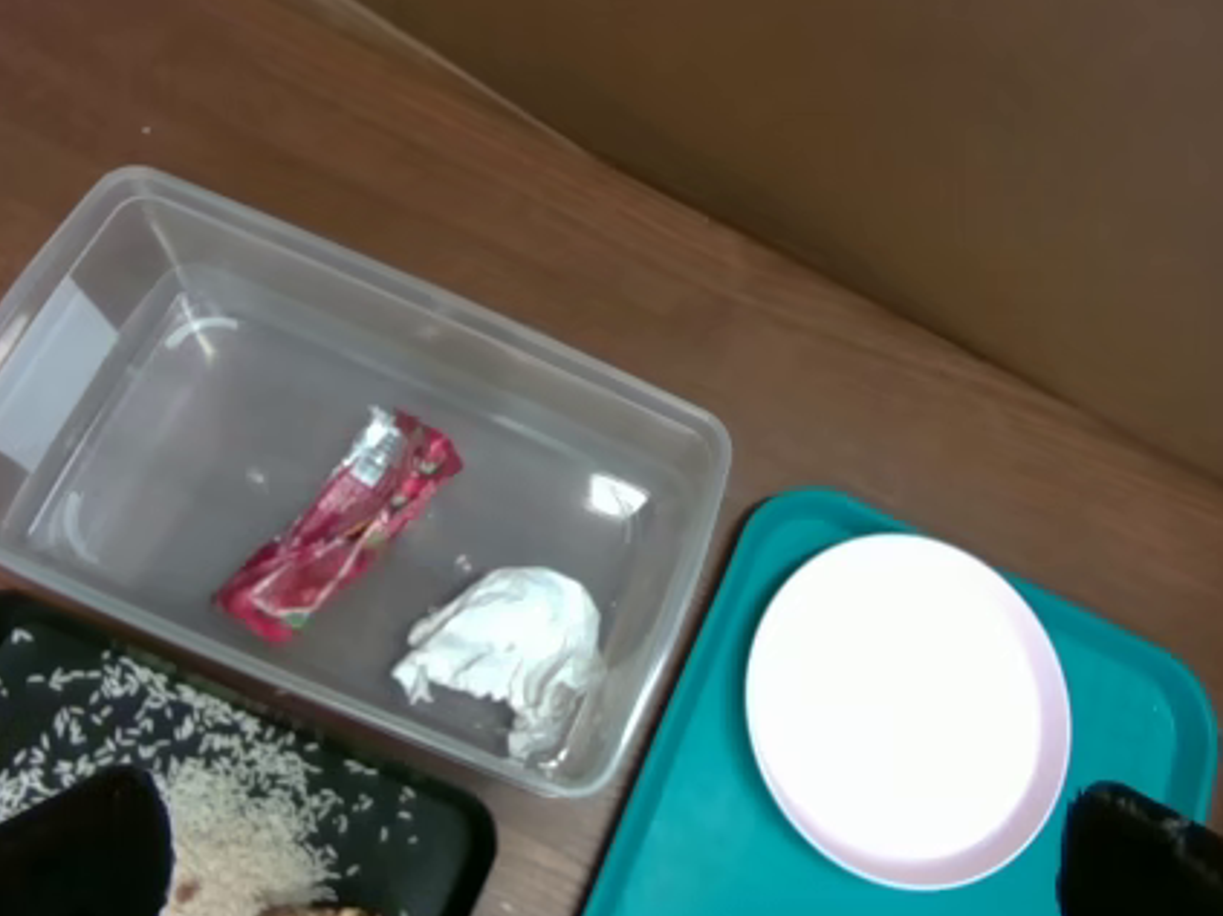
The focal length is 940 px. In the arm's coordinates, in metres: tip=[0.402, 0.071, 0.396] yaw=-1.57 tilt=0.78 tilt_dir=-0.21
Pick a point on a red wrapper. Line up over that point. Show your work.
Red wrapper: pixel (400, 460)
Spot straight below the gripper: (449, 789)
Offset right in the image ≈ -0.036 m
Offset up in the image ≈ 0.159 m
Image right, in the arm's axes = (cos(yaw), sin(yaw)) = (cos(-1.57), sin(-1.57)) = (0.001, -1.000)
Image up, in the arm's axes = (-sin(yaw), cos(yaw)) = (1.000, 0.001)
Move = offset right * image right + offset up * image up = -0.036 * (0.001, -1.000) + 0.159 * (1.000, 0.001) = (0.159, 0.036) m
Target = tip + move = (0.402, 0.071) + (0.159, 0.036) = (0.561, 0.107) m
Length of the move = sqrt(0.159^2 + 0.036^2) = 0.163 m
Lined up before the move (within 0.02 m)? 0.163 >= 0.02, so no
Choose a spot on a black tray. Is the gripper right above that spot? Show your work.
Black tray: pixel (420, 876)
Spot straight below the gripper: (449, 789)
Offset right in the image ≈ -0.011 m
Offset up in the image ≈ -0.042 m
Image right, in the arm's axes = (cos(yaw), sin(yaw)) = (cos(-1.57), sin(-1.57)) = (0.001, -1.000)
Image up, in the arm's axes = (-sin(yaw), cos(yaw)) = (1.000, 0.001)
Move = offset right * image right + offset up * image up = -0.011 * (0.001, -1.000) + (-0.042) * (1.000, 0.001) = (-0.042, 0.011) m
Target = tip + move = (0.402, 0.071) + (-0.042, 0.011) = (0.360, 0.082) m
Length of the move = sqrt((-0.042)^2 + 0.011^2) = 0.043 m
Lined up (within 0.02 m)? 0.043 >= 0.02, so no
